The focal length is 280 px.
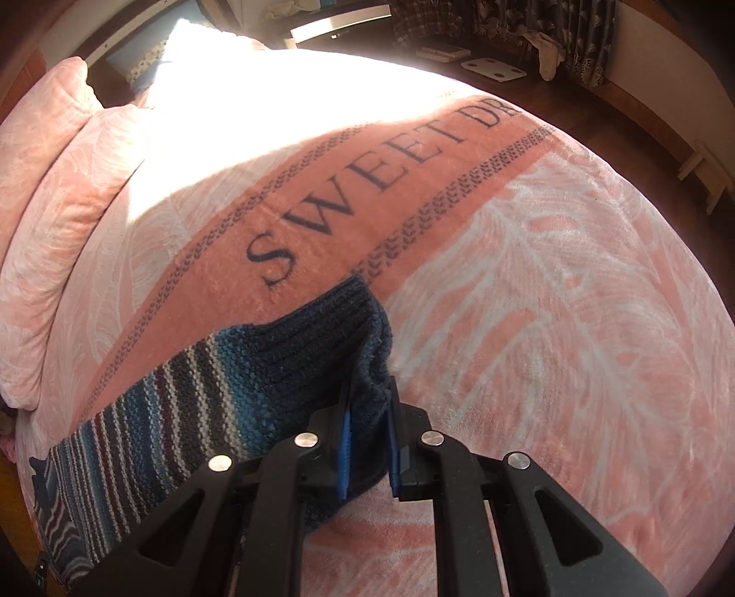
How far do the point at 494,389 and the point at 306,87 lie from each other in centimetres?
37.9

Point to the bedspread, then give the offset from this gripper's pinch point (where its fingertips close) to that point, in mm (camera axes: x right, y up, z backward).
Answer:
(551, 284), offset (103, 52, -6)

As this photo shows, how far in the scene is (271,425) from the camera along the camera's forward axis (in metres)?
0.12

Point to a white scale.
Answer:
(494, 69)

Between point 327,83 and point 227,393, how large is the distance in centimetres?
35.2

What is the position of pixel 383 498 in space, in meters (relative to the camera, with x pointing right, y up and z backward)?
(0.007, -0.085, -0.110)

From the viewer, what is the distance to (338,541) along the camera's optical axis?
0.10m

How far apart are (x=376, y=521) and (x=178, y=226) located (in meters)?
0.27

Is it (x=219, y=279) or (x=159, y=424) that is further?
(x=219, y=279)

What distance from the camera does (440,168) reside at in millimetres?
179

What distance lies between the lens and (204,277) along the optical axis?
0.584 ft

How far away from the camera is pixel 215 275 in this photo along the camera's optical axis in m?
0.18

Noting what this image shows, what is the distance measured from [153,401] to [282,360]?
0.305 feet

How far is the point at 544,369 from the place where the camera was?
12.1 cm

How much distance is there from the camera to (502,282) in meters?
0.14

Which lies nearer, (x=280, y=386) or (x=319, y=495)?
(x=319, y=495)

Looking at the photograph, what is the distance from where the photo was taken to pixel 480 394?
0.12m

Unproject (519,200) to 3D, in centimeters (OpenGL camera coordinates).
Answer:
(10.3, 7.6, -16.0)

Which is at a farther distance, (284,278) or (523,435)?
(284,278)
